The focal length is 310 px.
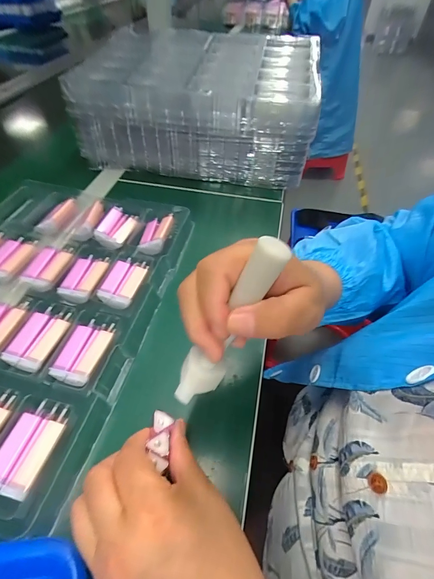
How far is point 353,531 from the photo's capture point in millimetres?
217

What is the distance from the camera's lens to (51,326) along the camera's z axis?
1.101ft

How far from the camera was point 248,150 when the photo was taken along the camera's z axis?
0.519 metres

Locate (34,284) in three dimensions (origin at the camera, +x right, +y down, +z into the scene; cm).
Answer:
(-21.9, -0.6, 37.4)

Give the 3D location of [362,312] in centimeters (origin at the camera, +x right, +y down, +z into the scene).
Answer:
(14.1, 2.3, 30.1)

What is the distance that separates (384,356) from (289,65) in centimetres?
55.6

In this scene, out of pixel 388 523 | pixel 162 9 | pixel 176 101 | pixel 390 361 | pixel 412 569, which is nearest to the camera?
pixel 412 569

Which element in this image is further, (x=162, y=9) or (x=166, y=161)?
(x=162, y=9)

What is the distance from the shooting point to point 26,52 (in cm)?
166.8

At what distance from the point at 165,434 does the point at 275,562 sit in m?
0.225

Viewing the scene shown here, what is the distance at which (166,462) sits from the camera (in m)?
0.210

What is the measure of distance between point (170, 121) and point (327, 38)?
1.501m

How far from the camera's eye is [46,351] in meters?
0.315

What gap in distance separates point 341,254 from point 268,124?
0.988 feet

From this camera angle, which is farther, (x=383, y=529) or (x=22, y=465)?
(x=22, y=465)

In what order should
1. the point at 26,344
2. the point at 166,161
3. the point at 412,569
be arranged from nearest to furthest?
the point at 412,569 → the point at 26,344 → the point at 166,161

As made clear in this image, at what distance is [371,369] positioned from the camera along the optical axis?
25.4cm

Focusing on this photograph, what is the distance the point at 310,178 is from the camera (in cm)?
213.3

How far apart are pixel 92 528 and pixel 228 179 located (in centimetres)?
52.4

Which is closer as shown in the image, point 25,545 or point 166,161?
point 25,545

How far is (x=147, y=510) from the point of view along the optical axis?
0.167 m

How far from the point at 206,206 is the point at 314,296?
0.423 metres

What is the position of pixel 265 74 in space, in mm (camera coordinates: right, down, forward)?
(83, -372, 536)
